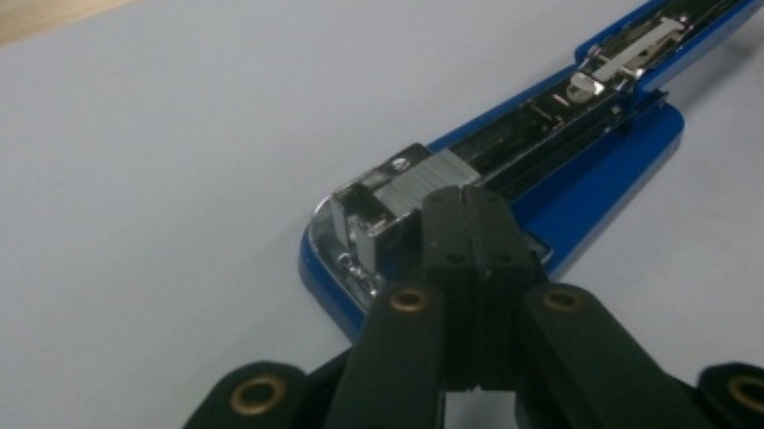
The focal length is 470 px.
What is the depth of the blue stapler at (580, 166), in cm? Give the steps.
Physical size ≈ 4.4 cm
Edges: (533, 89), (610, 215)
Size in pixels = √((610 - 533)² + (215 - 89)²) = 148 px
Distance from the camera = focal length × physical size / size in pixels = 470 × 4.4 / 148 = 14.0 cm
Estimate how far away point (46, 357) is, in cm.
11.7
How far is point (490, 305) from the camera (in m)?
0.074
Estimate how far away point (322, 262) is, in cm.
11.9
